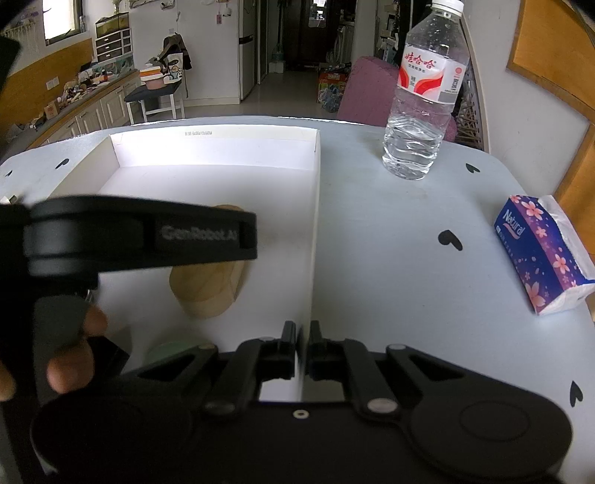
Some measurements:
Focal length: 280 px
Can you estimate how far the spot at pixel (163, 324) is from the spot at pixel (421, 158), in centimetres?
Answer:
Approximately 30.4 cm
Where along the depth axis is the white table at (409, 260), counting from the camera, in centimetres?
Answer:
Approximately 22.7 cm
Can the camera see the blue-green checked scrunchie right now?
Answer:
No
